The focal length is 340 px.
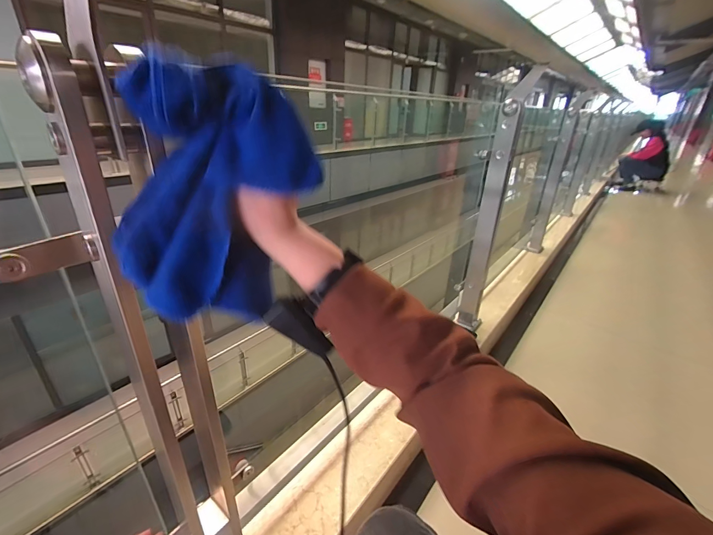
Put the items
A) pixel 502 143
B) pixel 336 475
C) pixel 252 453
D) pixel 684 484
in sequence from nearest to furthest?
pixel 336 475
pixel 252 453
pixel 502 143
pixel 684 484

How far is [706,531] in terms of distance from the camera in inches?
6.80

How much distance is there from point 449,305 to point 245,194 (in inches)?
45.30

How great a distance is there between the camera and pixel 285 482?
2.408ft

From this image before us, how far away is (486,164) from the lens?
1.070m

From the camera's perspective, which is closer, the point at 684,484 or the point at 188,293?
the point at 188,293

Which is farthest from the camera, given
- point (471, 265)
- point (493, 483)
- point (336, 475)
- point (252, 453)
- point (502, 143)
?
point (471, 265)

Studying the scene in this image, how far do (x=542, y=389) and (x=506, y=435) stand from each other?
1694mm

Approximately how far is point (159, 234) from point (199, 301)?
6.5 cm

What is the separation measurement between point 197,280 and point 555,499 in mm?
297

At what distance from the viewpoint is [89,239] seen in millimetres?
297

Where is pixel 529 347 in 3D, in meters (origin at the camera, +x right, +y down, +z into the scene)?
(0.851, 0.394, 1.661)

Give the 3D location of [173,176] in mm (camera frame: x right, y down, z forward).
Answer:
(-152, -76, 279)

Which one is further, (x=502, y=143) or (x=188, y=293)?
(x=502, y=143)

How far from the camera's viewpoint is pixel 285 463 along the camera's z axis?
78.4cm

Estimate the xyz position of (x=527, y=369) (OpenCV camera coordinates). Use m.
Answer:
(0.849, 0.506, 1.672)

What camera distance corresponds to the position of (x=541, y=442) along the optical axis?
23.0 centimetres

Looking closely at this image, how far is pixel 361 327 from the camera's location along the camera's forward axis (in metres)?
0.298

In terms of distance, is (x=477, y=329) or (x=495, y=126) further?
(x=477, y=329)

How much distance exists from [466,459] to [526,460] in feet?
0.143

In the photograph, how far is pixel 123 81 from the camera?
0.823 feet

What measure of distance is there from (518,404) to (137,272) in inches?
12.63

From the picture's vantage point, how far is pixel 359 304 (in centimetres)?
29.7
